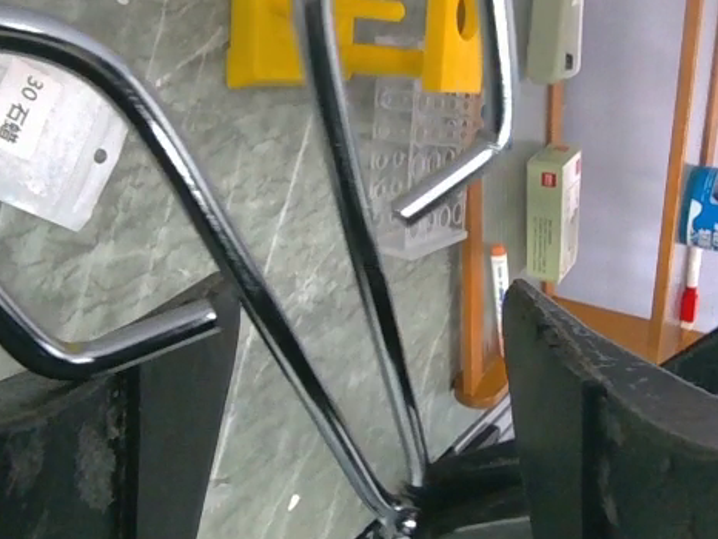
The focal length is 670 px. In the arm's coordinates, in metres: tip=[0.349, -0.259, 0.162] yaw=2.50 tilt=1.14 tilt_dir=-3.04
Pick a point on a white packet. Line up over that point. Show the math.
White packet: at (36, 164)
Spot straight below the gripper: (6, 200)
Gap right in the image ≈ 0.010 m
Gap up in the image ≈ 0.011 m
Image right, in the arm's axes = (cos(yaw), sin(yaw)) = (cos(2.50), sin(2.50)) = (-0.801, 0.598)
Image up, in the arm's axes = (-sin(yaw), cos(yaw)) = (-0.598, -0.801)
Move = gap right · image right + gap up · image up = 0.010 · (-0.801, 0.598) + 0.011 · (-0.598, -0.801) = (-0.015, -0.003) m
Target = tip + move = (0.349, -0.259) + (-0.015, -0.003) = (0.334, -0.262) m
Distance to move = √((-0.015)² + (-0.003)²) = 0.015 m
Lined up before the move (within 0.02 m)? 0.015 < 0.02, so yes
